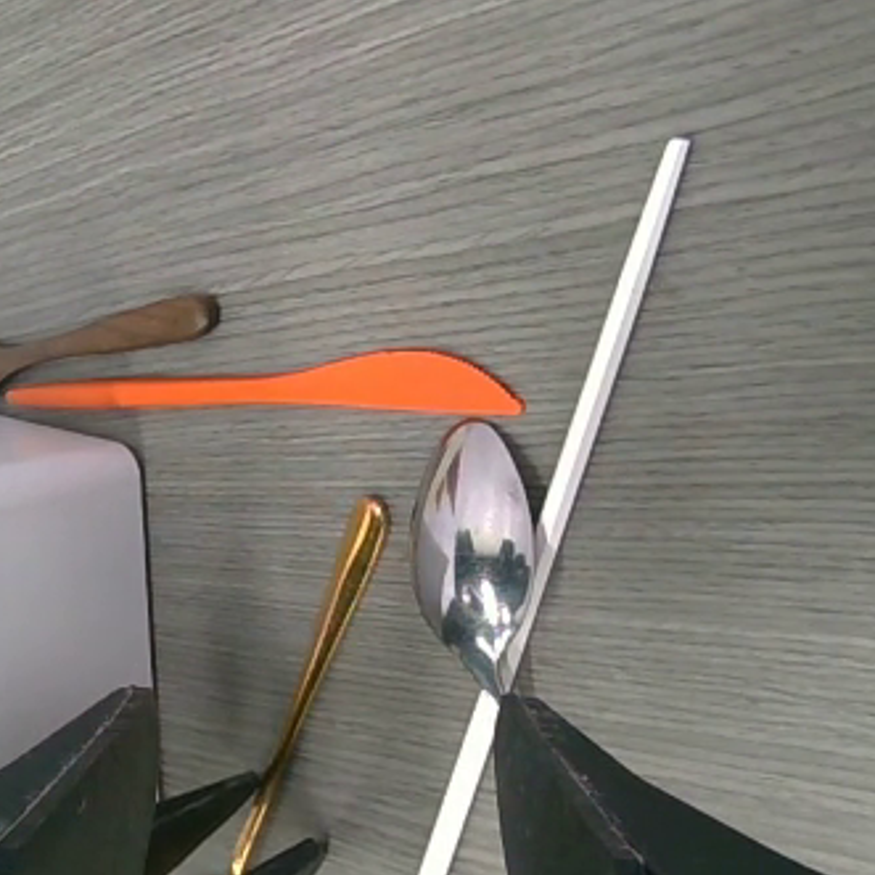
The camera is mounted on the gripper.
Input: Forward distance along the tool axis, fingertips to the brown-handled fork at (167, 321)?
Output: ~156 millimetres.
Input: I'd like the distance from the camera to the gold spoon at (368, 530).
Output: ~262 millimetres.
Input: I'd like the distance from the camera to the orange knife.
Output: ~248 millimetres.
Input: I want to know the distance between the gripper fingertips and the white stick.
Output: ~104 millimetres.
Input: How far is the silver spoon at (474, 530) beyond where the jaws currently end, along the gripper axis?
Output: ~78 millimetres.
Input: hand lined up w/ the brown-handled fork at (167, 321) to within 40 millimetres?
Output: No.
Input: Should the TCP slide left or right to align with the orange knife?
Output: Right.
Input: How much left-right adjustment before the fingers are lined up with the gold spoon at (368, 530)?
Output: Right 10 millimetres.
